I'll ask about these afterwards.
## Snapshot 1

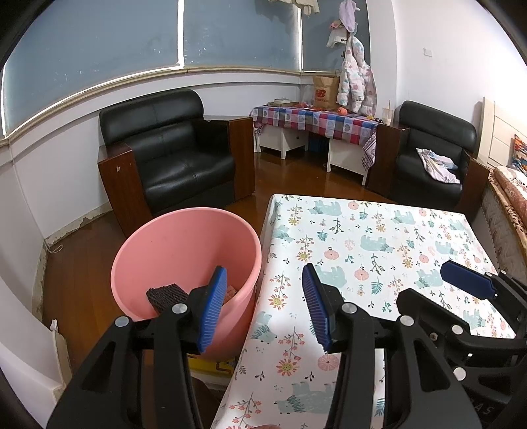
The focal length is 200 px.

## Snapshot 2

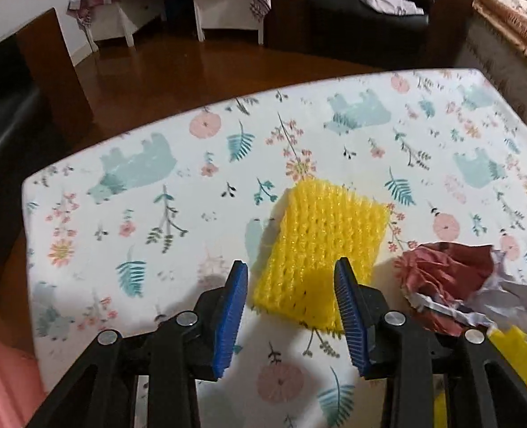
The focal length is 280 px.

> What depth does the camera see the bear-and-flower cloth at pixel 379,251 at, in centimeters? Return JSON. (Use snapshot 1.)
{"result_cm": 30.0}
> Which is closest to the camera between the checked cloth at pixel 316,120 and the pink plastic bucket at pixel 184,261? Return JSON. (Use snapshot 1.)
{"result": "pink plastic bucket"}
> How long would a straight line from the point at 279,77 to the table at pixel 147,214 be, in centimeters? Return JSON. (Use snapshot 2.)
{"result_cm": 109.0}
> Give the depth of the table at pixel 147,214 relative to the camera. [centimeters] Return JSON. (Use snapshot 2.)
{"result_cm": 16.2}
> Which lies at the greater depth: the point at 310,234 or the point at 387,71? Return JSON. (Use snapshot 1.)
{"result": "point at 387,71"}
